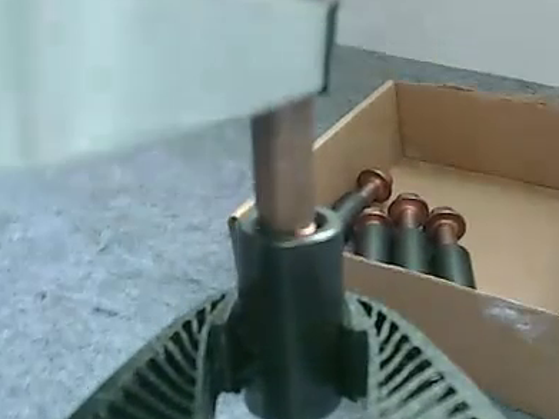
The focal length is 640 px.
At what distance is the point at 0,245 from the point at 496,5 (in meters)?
0.352

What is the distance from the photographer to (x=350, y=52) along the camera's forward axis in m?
0.529

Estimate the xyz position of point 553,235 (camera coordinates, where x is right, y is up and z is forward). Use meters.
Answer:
(0.132, -0.013, 0.302)

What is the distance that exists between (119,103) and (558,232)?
29.0cm

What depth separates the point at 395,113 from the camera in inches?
13.97

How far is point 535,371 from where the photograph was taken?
0.215 meters

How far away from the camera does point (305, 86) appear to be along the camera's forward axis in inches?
3.51

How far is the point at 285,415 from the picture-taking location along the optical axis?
0.112 meters

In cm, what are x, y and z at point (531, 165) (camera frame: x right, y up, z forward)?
(12.9, 2.3, 32.2)

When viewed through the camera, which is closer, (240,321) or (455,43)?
(240,321)

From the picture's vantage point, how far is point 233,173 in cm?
38.2

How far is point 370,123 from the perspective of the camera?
337 mm

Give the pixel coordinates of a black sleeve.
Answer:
(289, 282)

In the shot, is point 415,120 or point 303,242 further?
point 415,120

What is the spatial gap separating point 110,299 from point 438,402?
0.767 ft

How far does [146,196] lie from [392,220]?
0.146m

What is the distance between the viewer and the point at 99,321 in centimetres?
29.2
